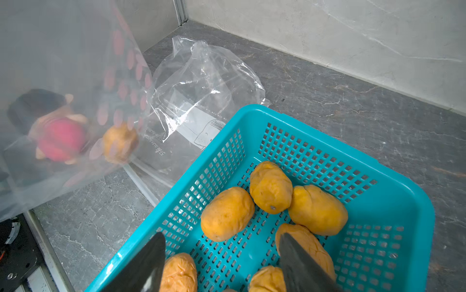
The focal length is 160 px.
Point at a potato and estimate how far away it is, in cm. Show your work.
Position in the image: (225, 217)
Edges: (212, 200), (242, 229)
Apparent size = sqrt((242 - 212)**2 + (229 - 200)**2) = 42 px
Actual size ~ 6.1 cm
Depth = focal length * actual size / apparent size = 160 * 6.1 / 42 = 23.2 cm
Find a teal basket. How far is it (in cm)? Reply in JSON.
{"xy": [379, 250], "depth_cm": 19.8}
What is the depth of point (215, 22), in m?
0.63
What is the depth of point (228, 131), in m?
0.26
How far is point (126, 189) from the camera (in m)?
0.33
